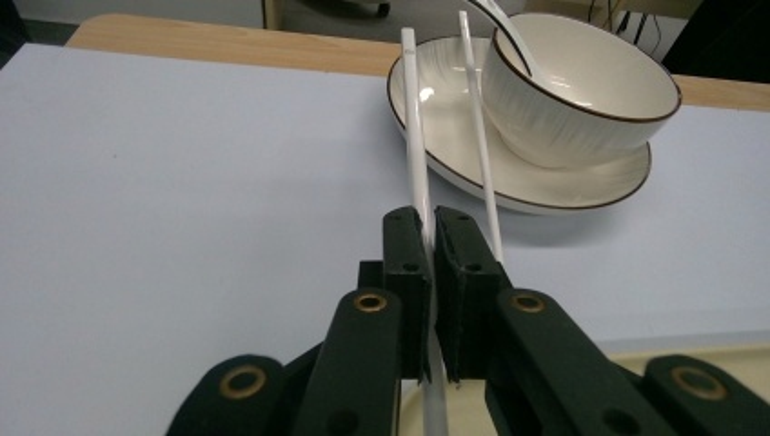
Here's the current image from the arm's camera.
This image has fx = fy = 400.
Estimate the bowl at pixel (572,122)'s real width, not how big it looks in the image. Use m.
I'd put it at 0.099 meters.
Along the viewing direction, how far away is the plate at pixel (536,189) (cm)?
I'd say 25.1 centimeters.
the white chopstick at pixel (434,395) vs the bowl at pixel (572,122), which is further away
the bowl
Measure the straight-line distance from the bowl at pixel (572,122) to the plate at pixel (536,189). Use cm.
5.7 centimeters
